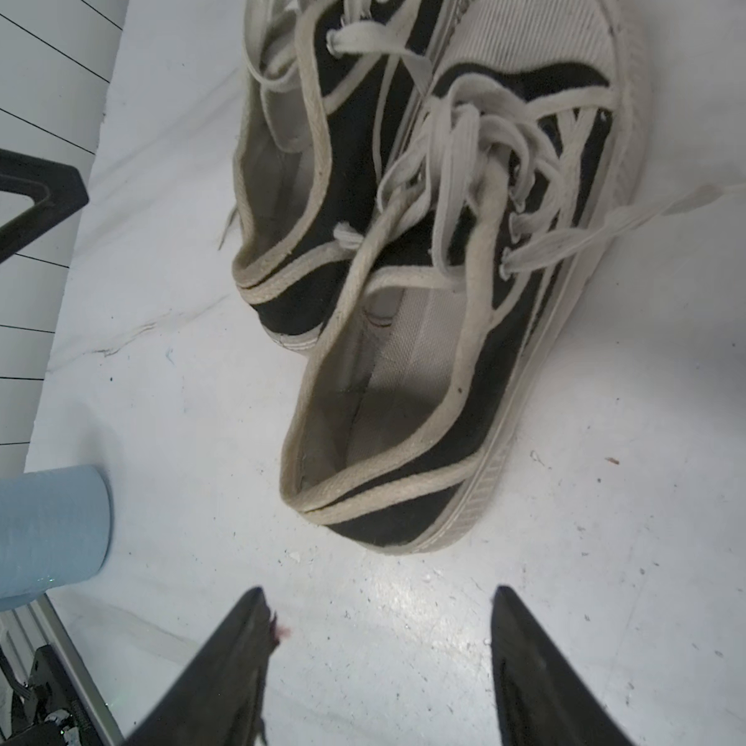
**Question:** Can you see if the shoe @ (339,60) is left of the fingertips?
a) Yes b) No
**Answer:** a

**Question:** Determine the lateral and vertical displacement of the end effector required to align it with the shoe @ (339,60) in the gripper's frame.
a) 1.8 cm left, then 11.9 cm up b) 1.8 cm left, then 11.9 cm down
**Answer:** a

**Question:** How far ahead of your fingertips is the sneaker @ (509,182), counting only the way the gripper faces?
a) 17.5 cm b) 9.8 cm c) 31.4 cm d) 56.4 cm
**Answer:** b

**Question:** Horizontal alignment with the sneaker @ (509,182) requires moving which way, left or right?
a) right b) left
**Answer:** a

